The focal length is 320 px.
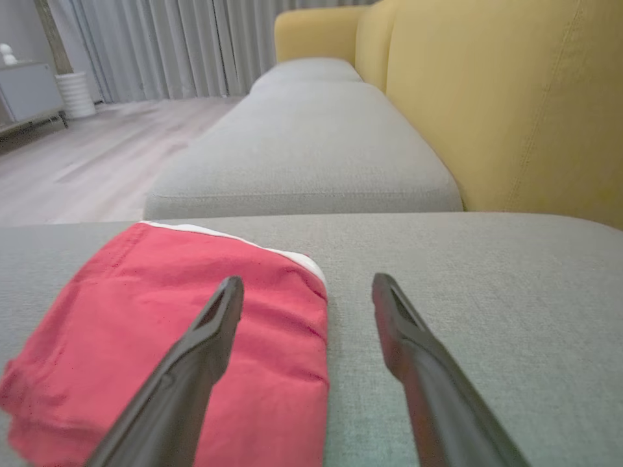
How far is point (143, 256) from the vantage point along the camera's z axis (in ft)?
0.68

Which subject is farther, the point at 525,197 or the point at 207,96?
the point at 207,96

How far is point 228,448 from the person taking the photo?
4.60 inches

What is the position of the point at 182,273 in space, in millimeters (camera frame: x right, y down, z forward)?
(-81, 25, 197)

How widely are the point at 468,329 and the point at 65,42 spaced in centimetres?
402.4

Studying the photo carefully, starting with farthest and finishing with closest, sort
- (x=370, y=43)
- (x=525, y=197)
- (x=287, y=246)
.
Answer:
(x=370, y=43) > (x=525, y=197) > (x=287, y=246)

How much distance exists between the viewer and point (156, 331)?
153 millimetres

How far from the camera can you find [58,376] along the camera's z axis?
13.8 cm

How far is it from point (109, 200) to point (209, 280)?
1399 millimetres

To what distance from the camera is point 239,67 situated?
10.750 ft

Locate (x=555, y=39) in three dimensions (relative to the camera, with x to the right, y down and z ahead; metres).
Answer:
(0.293, -0.233, 0.396)

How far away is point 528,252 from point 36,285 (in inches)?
17.37

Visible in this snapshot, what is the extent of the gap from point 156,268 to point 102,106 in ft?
12.89

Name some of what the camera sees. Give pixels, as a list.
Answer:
- folded red cloth (178,323)

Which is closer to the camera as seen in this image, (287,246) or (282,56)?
(287,246)

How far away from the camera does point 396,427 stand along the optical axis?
0.16 meters

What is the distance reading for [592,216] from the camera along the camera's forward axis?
0.47 m

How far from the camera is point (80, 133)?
234.6 centimetres
